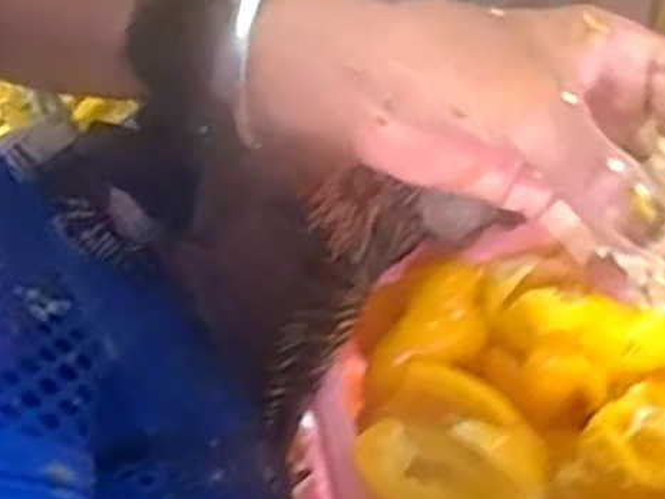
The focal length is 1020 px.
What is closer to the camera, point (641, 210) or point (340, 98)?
point (641, 210)

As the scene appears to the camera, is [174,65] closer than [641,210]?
No

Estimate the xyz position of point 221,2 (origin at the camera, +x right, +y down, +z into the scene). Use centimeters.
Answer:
(-3.8, -8.6, 34.9)

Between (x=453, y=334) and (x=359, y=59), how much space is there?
0.205 m

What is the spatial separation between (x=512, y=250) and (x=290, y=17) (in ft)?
0.714

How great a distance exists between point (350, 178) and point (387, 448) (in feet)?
0.409

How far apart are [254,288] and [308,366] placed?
0.043 meters

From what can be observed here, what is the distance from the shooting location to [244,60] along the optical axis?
1.149 ft

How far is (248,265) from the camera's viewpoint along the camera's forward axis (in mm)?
464

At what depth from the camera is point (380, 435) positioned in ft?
1.547

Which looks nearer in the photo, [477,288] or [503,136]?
[503,136]

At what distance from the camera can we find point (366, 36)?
32.1 centimetres

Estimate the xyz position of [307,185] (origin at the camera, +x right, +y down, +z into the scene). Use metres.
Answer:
(-0.011, -0.028, 0.450)

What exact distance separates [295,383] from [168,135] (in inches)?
5.87

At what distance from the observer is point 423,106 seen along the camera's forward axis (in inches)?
12.44

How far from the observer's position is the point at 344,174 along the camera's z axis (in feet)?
1.444

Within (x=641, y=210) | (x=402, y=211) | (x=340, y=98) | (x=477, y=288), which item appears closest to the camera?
(x=641, y=210)

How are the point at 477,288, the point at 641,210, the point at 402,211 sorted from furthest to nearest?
the point at 477,288
the point at 402,211
the point at 641,210

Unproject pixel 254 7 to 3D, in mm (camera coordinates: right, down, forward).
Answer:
(-26, -82, 343)

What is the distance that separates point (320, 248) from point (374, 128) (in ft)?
0.426

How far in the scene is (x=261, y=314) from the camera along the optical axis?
46.7 centimetres

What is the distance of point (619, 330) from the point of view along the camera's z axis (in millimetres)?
460

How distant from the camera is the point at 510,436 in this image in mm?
467
